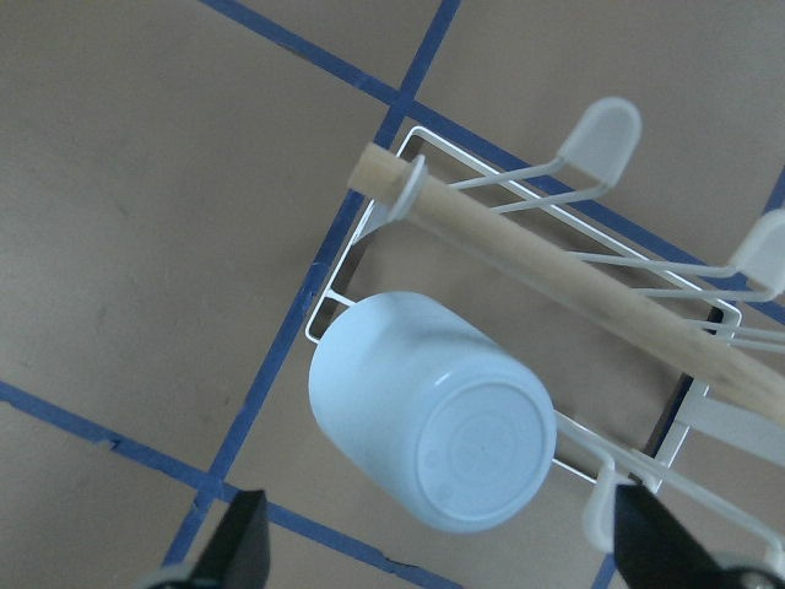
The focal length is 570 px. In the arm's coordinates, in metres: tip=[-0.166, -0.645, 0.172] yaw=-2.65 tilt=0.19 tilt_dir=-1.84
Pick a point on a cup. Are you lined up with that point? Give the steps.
Cup: at (443, 417)
Spot straight below the gripper: (432, 492)
Error right in the picture ≈ 0.004 m
Error up in the picture ≈ 0.022 m
Picture right, in the arm's axes = (cos(yaw), sin(yaw)) = (cos(-2.65), sin(-2.65)) = (-0.882, -0.472)
Picture up, in the arm's axes = (-sin(yaw), cos(yaw)) = (0.472, -0.882)
Move = error right · picture right + error up · picture up = 0.004 · (-0.882, -0.472) + 0.022 · (0.472, -0.882) = (0.007, -0.021) m
New position = tip + move = (-0.166, -0.645) + (0.007, -0.021) = (-0.159, -0.666) m
Length of the move = √(0.007² + (-0.021)²) = 0.022 m
Lined up (within 0.02 m)? 0.022 ≥ 0.02, so no
